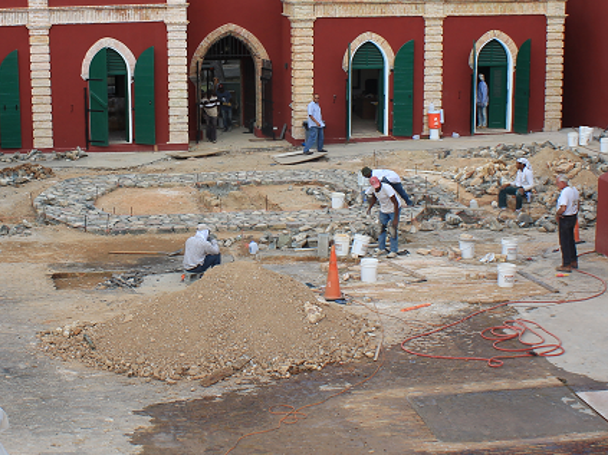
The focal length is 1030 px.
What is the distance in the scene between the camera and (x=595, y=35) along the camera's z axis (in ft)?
102

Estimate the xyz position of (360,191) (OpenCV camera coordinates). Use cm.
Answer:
(121, -80, 2287)

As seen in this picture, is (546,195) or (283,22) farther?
(283,22)

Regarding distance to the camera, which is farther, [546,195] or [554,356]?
[546,195]

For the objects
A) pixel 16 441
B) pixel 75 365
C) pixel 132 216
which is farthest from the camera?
pixel 132 216

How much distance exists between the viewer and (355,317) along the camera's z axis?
14876 mm

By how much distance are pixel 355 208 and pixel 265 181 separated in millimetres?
3542

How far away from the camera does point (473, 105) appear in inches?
1202

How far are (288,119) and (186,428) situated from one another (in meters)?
19.4

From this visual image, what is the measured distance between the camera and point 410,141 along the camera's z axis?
98.1 feet

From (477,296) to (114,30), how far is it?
15410 mm

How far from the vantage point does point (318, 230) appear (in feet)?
65.1

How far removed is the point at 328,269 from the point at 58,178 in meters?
10.4

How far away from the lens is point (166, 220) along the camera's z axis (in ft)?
66.9

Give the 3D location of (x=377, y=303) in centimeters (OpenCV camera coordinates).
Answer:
(109, 114, 1591)

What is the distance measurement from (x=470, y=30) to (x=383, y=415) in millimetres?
20289

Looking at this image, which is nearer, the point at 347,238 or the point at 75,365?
the point at 75,365

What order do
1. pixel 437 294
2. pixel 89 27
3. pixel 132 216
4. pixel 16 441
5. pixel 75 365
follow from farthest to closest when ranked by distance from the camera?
pixel 89 27
pixel 132 216
pixel 437 294
pixel 75 365
pixel 16 441

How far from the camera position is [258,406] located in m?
12.2

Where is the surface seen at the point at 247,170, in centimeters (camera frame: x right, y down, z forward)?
(-140, -143, 2556)

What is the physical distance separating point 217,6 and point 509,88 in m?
8.96

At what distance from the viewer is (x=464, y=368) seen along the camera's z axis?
1347 cm

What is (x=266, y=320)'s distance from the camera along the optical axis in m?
13.8
